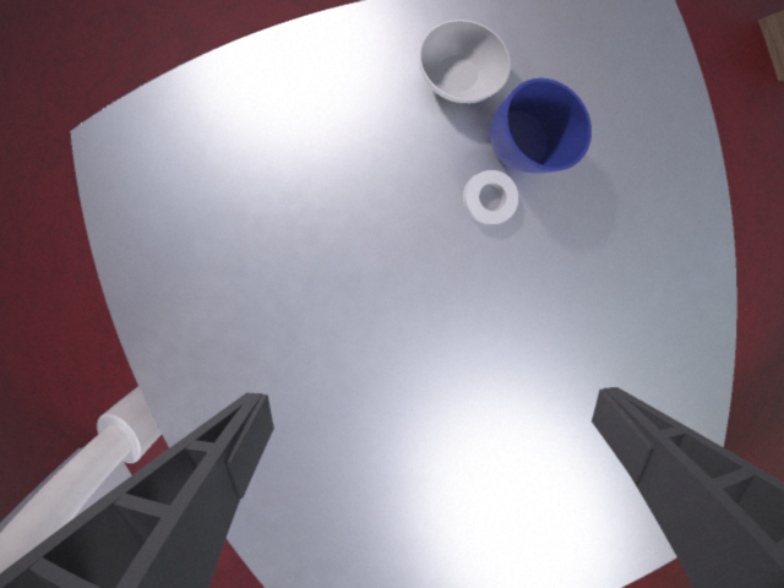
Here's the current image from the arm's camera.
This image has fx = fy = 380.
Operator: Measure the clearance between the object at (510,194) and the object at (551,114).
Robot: 10 millimeters
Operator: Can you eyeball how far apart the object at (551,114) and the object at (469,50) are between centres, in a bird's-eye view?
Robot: 108 millimeters
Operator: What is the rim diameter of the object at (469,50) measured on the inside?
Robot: 96 millimeters
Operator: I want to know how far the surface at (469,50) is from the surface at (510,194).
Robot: 180 millimeters
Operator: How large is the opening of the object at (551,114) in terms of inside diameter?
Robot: 89 millimeters
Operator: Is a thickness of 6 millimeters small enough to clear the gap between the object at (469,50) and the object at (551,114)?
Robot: Yes
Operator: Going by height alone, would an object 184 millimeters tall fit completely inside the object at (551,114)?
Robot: No
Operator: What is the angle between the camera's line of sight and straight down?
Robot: 12 degrees
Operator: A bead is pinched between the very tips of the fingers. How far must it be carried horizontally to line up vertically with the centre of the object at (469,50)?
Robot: 233 millimeters
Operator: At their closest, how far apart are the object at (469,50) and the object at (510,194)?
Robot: 77 millimeters
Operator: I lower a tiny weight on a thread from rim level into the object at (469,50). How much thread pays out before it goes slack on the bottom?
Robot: 45 millimeters
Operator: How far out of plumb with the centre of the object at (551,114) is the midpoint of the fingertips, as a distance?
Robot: 206 millimeters
